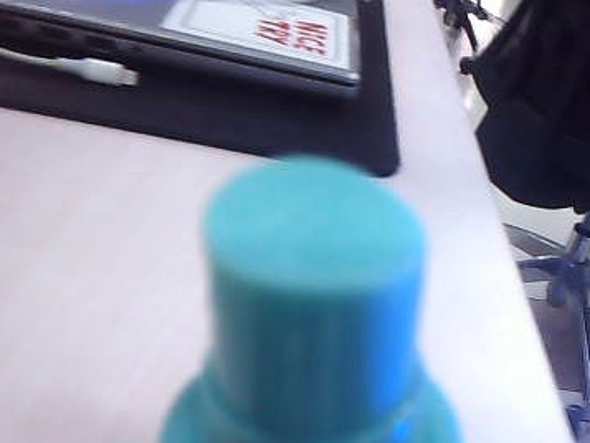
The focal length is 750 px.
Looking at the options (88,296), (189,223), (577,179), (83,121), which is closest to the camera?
(88,296)

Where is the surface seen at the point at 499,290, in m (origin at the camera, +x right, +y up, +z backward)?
(0.078, -0.026, -0.277)

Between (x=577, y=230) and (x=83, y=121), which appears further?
(x=577, y=230)

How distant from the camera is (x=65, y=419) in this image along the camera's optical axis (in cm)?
19.4

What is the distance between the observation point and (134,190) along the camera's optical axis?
0.295 m

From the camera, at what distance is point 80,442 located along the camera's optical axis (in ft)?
0.616

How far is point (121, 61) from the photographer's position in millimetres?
374

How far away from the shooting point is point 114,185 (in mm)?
296

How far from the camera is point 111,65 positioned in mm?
360

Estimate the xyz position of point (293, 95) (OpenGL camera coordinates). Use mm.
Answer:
(0, 63, -386)

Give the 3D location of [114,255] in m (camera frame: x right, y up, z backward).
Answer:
(-0.059, -0.012, -0.258)

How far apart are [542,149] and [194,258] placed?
0.955 metres

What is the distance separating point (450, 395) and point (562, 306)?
1.333 m

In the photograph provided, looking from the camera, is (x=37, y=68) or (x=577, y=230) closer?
(x=37, y=68)

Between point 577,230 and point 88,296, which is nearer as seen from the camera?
point 88,296

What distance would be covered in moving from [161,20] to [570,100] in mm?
854

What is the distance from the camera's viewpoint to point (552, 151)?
1.120 meters

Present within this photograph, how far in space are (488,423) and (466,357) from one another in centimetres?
3.0

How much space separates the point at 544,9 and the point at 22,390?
111.1cm

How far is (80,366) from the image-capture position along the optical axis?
0.211 m

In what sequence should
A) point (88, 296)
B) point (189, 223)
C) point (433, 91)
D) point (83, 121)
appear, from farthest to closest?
point (433, 91)
point (83, 121)
point (189, 223)
point (88, 296)

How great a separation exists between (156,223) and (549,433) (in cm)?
15.3

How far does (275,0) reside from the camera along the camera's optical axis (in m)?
0.445
